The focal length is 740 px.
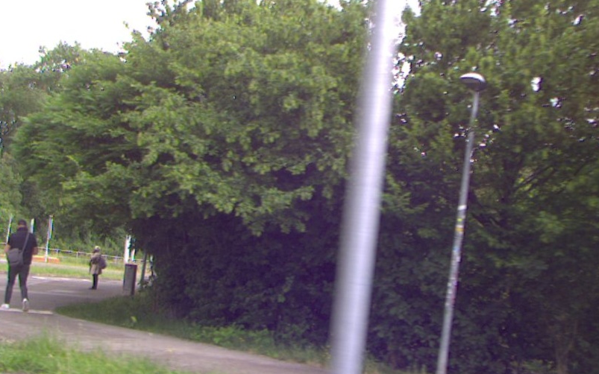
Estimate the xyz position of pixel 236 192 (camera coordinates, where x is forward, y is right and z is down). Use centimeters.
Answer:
(1130, -95, 9)

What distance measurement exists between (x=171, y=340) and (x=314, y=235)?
2922 millimetres

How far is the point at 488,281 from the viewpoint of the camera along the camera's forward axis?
1119 centimetres

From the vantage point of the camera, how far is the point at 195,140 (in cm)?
1165

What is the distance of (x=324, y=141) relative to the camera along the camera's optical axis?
11.7 metres

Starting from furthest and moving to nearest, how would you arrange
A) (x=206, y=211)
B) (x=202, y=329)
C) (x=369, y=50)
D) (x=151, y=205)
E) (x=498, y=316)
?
(x=202, y=329) → (x=151, y=205) → (x=206, y=211) → (x=498, y=316) → (x=369, y=50)

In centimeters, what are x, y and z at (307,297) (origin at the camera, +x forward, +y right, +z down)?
(1319, 15, 193)

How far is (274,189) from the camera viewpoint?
1202 cm

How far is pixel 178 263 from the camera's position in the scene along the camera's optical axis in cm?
1503

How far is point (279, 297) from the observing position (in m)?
12.4

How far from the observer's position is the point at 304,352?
11.8 metres

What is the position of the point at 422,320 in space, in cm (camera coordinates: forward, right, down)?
(1119, 191, 199)

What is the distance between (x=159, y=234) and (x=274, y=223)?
17.7ft

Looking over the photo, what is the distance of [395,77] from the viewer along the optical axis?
2.08 metres

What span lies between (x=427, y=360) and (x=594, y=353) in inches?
100

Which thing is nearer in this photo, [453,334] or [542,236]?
[542,236]

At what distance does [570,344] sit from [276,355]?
439 centimetres

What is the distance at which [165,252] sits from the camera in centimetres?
1616

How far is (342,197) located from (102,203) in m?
3.99

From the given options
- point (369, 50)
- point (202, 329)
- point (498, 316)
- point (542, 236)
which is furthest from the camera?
point (202, 329)

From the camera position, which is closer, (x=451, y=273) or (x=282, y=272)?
(x=451, y=273)

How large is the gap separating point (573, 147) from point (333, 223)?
3761mm

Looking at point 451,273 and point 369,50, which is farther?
point 451,273
